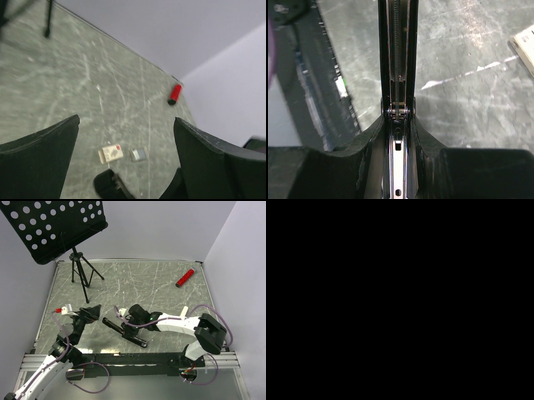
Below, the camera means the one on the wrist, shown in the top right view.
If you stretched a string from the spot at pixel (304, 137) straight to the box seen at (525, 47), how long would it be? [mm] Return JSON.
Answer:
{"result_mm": 319}
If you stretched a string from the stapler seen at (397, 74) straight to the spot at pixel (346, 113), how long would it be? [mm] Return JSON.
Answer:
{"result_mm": 150}
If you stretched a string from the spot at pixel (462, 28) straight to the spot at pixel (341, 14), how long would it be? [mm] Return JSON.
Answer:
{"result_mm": 158}
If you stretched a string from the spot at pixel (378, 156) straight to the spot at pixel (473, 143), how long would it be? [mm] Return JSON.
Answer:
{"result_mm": 132}
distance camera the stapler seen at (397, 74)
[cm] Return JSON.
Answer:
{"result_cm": 11.6}
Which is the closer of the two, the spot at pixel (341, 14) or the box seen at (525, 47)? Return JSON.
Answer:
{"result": "box seen at (525, 47)"}
